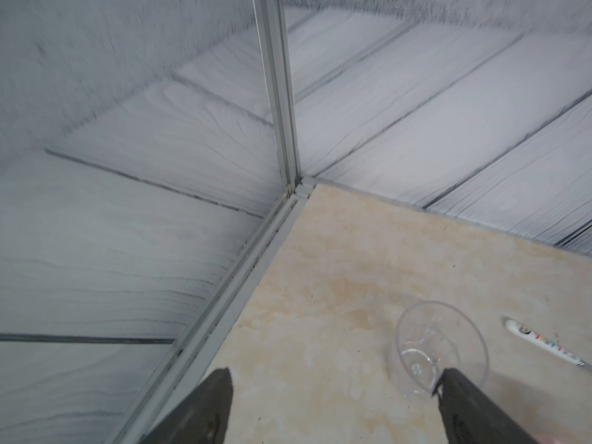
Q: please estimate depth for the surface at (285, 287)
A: That's 34.7 centimetres.
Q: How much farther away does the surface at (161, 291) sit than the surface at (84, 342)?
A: Something like 7.0 centimetres.
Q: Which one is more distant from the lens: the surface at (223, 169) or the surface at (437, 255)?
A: The surface at (223, 169), it's more distant.
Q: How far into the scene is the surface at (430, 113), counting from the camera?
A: That's 37.7 centimetres.
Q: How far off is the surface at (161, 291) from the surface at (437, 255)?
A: Looks like 39.7 centimetres.
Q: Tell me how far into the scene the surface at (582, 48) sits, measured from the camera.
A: It's 28.3 centimetres away.
